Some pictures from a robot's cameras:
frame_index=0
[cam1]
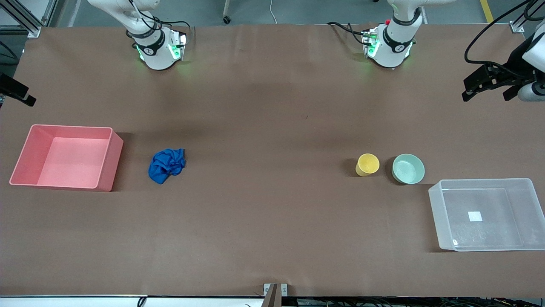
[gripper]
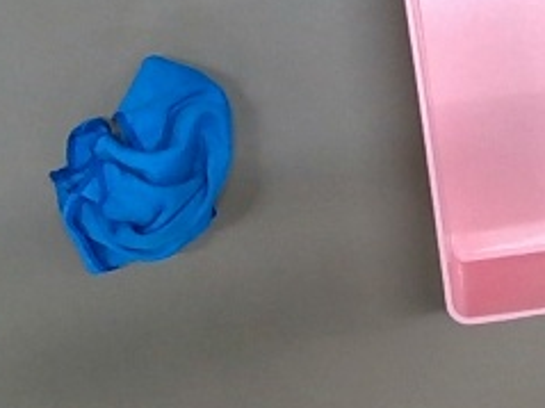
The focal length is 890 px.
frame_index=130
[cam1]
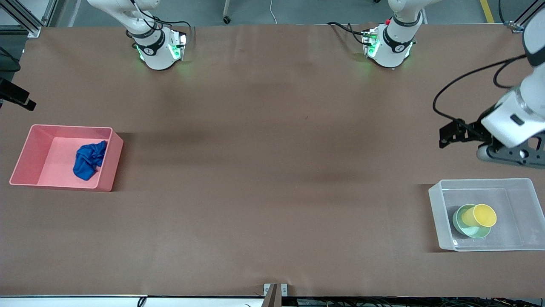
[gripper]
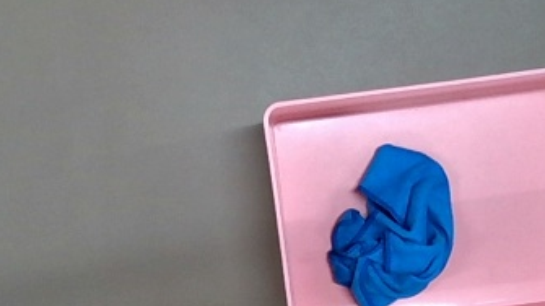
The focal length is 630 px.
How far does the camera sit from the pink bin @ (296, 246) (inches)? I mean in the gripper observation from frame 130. 25.2
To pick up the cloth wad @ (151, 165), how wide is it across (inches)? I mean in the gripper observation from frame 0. 6.0
